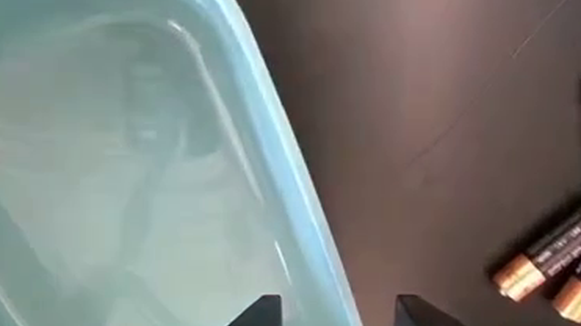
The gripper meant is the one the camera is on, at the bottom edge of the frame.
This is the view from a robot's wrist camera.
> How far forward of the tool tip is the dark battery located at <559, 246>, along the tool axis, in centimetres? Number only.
8.5
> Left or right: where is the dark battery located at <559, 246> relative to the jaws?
right
